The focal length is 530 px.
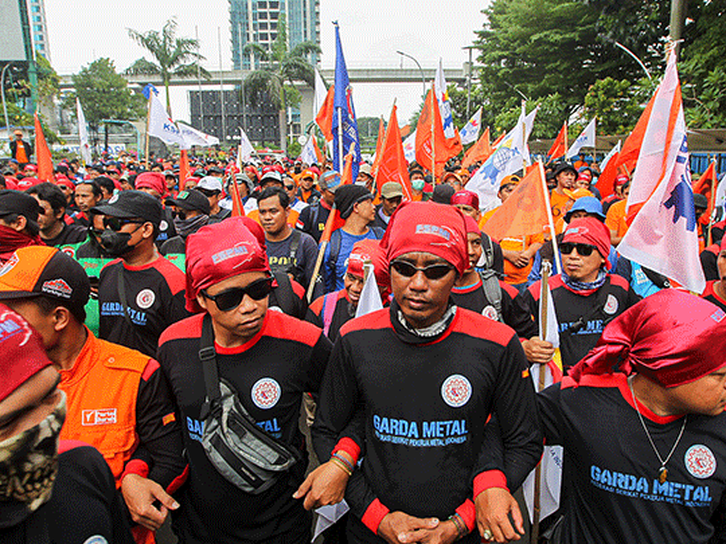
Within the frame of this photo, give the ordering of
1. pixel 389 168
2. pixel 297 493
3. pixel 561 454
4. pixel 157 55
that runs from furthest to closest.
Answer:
pixel 157 55
pixel 389 168
pixel 561 454
pixel 297 493

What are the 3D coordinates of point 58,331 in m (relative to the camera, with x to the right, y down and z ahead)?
(-1.29, 0.25, 2.30)

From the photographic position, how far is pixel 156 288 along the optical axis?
12.3 feet

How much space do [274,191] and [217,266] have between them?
3.08 m

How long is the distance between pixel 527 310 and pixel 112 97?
235 ft

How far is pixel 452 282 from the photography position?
2.11 metres

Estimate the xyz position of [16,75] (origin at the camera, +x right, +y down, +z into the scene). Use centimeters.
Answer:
(-4053, -2301, 6391)

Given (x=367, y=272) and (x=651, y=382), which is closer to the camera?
(x=651, y=382)

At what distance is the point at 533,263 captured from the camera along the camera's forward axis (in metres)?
5.87

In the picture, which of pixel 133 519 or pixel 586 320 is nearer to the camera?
pixel 133 519

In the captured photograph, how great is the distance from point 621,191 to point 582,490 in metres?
7.43

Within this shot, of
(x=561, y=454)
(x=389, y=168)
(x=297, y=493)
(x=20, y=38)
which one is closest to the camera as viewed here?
(x=297, y=493)

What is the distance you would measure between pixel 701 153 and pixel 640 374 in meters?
16.5

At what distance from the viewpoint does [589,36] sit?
29.2 meters

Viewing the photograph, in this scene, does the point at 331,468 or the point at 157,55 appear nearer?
the point at 331,468

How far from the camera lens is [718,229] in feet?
21.9

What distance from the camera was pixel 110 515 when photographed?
1545mm

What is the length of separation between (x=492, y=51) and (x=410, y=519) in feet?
127

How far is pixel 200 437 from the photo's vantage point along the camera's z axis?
2347 millimetres

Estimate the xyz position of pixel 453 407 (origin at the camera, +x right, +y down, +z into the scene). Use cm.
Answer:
(36, 54, 210)

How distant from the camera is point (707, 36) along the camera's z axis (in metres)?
19.1

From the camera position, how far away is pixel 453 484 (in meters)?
2.11

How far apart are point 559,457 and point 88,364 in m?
2.40
